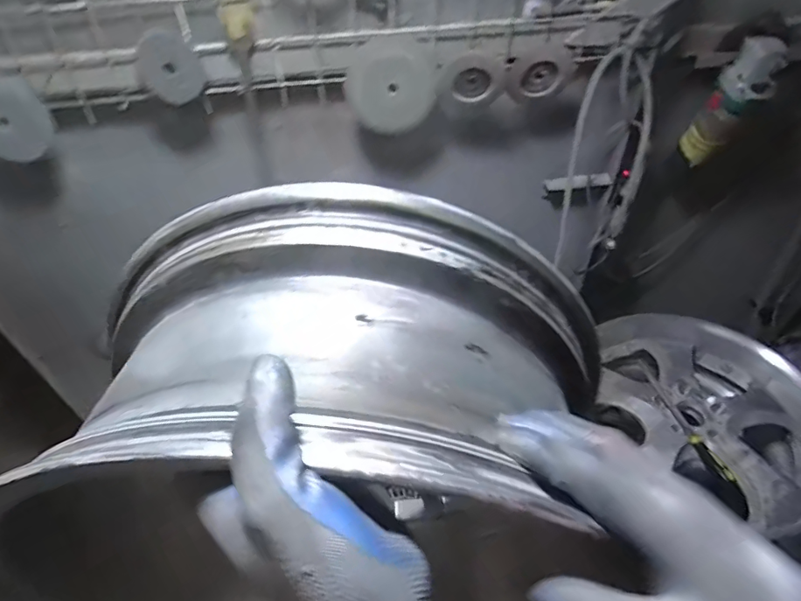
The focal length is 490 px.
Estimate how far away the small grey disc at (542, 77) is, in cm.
72.0
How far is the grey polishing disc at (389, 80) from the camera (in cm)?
69.5
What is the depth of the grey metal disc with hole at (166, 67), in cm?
63.8
